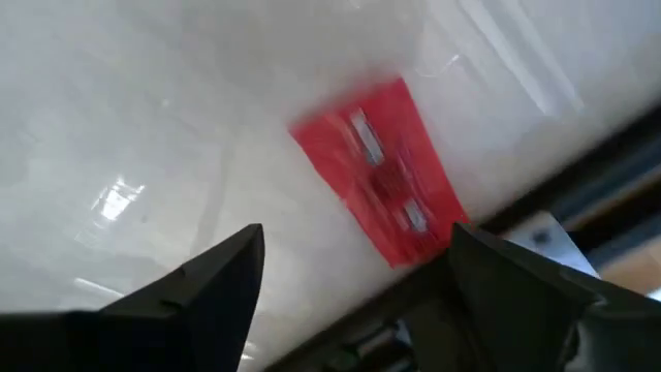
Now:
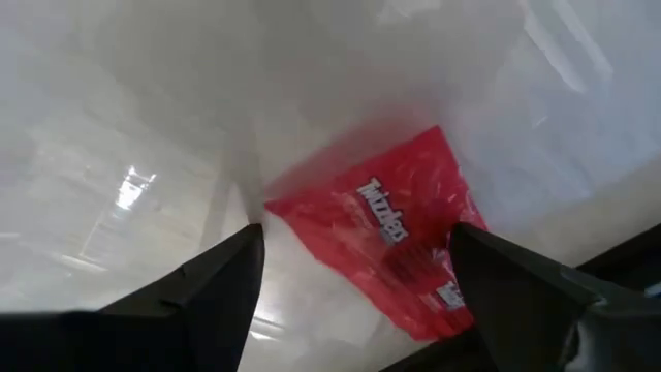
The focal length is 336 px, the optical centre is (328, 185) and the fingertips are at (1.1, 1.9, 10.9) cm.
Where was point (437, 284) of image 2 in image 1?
[407, 206]
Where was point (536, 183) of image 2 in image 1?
[476, 125]
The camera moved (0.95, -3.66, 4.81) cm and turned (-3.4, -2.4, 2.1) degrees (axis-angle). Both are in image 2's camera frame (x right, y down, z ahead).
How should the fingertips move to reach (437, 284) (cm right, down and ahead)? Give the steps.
In image 1: (407, 206)
Lens distortion: small
With the camera's turn undone = (407, 206) rotated by (3.4, 2.4, -2.1) degrees = (422, 183)
Disparity in y = 183 - 284 = -101 px
Pixels from centre = 183 - 185 = -2 px
Depth = (focal length × move down - pixels from centre × move ahead) / disparity = (336 × (-3.66) - (-2) × 4.81) / (-101) = (-1229.76 - (-9.62)) / (-101) = -1220.14 / (-101) = 12.1 cm
Right of the camera = (x - centre x) × depth / focal length = (437 - 328) × 12.1 / 336 = 3.9 cm
Down from the camera = (y - centre y) × depth / focal length = (284 - 185) × 12.1 / 336 = 3.6 cm
Offset = (right, down, depth) - fingertips = (3.9, 3.6, 12.1) - (1.1, 1.9, 10.9) = (2.8, 1.7, 1.2) cm
Is that point where the fingertips would close? no
